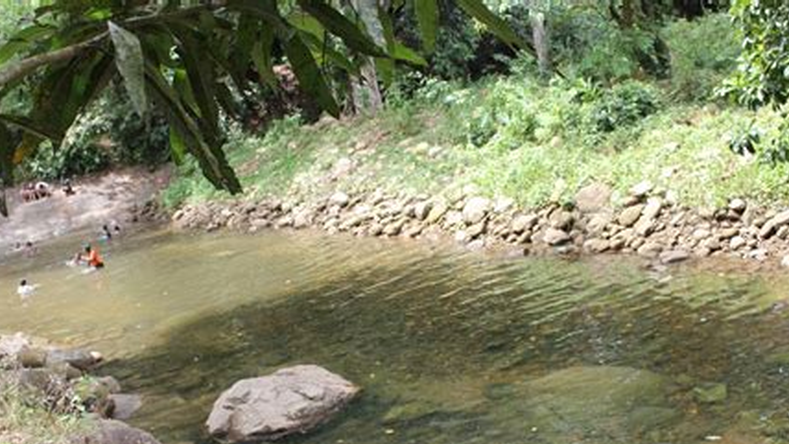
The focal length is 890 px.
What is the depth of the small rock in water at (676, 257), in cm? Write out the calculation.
Endpoints: (658, 258), (689, 254)
Physical size ≈ 37.5 cm
Size in the image = √((689 - 658)² + (258 - 254)²) = 31 px
Distance from the camera = focal length · physical size / size in the image = 890 · 37.5 / 31 = 1076.6 cm
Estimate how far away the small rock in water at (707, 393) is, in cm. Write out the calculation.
Endpoints: (693, 394), (727, 391)
Physical size ≈ 26.9 cm
Size in the image = √((727 - 693)² + (394 - 391)²) = 34 px
Distance from the camera = focal length · physical size / size in the image = 890 · 26.9 / 34 = 704.1 cm
